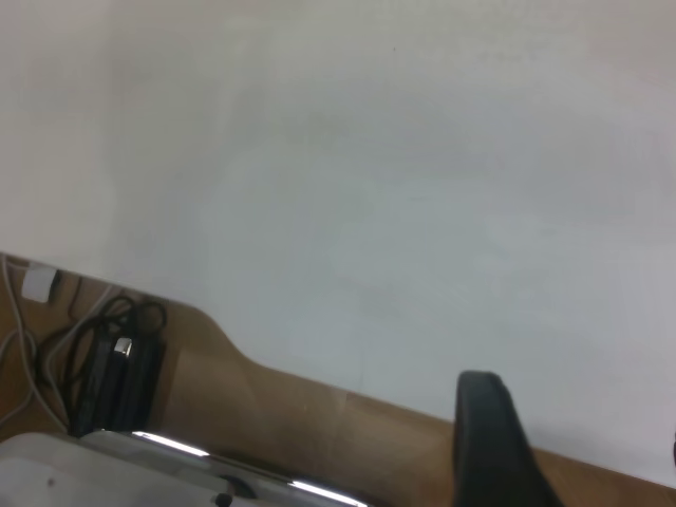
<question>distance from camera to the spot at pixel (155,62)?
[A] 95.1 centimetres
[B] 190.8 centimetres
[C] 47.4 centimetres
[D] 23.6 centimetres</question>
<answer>[C]</answer>
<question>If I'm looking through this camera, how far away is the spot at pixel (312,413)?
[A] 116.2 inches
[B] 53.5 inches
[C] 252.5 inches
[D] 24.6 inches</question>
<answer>[B]</answer>
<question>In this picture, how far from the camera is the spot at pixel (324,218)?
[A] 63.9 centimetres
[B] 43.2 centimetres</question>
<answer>[B]</answer>
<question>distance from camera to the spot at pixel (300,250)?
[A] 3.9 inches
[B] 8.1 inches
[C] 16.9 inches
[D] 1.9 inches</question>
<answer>[C]</answer>
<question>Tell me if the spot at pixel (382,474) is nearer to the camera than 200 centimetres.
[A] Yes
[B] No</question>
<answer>[A]</answer>
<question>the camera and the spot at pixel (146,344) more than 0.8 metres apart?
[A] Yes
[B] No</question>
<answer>[A]</answer>
